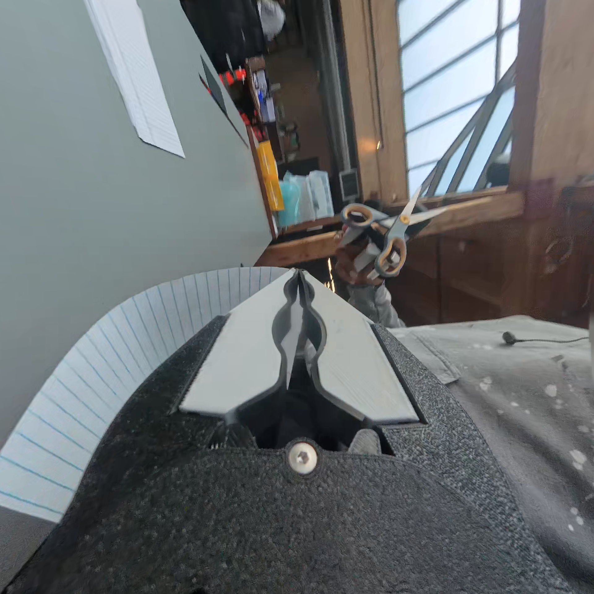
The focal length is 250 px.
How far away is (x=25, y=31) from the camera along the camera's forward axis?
0.574 feet

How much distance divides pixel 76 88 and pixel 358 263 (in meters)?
0.406

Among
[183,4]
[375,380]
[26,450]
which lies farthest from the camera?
[183,4]

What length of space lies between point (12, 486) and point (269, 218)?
1.886m

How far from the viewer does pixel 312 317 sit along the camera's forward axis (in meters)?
0.100

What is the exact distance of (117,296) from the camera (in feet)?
0.682

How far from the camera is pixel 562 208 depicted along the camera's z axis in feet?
6.923

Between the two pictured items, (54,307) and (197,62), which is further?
(197,62)

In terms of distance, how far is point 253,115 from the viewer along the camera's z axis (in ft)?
15.815

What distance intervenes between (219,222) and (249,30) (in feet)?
7.614

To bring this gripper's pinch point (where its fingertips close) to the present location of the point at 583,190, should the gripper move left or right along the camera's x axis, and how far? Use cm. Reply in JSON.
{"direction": "right", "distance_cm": 223.2}

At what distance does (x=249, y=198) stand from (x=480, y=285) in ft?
11.818

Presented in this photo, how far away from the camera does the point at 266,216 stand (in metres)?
1.848

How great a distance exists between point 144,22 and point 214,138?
0.304 m

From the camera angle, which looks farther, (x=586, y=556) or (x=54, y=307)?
(x=586, y=556)

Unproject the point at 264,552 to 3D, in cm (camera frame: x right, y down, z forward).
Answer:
(-0.5, 4.1, 4.0)

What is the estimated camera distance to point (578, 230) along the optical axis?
7.110ft

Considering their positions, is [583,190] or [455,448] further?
[583,190]

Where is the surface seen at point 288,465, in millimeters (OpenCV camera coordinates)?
(-2, 35, 51)

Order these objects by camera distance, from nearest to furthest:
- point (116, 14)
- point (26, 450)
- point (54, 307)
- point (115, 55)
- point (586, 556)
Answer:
point (26, 450) → point (54, 307) → point (586, 556) → point (115, 55) → point (116, 14)

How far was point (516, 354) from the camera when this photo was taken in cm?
30.8

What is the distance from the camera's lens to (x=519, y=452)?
23.7 centimetres

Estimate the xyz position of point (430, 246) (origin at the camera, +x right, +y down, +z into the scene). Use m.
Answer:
(2.509, -0.954, 4.672)

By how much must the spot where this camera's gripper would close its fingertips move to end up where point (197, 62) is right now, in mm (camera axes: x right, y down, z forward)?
(-299, -691, 597)

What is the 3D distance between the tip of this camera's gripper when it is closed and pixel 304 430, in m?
0.175

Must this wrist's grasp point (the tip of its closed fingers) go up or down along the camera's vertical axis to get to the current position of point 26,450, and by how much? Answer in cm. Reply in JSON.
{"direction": "down", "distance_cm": 8.9}

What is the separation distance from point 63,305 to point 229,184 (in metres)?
0.674
